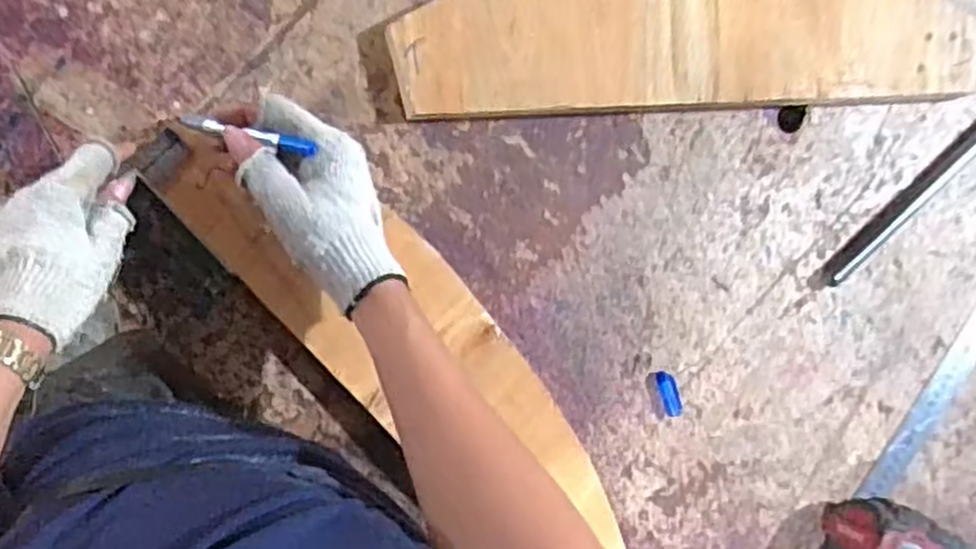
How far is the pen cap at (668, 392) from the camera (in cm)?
64.7
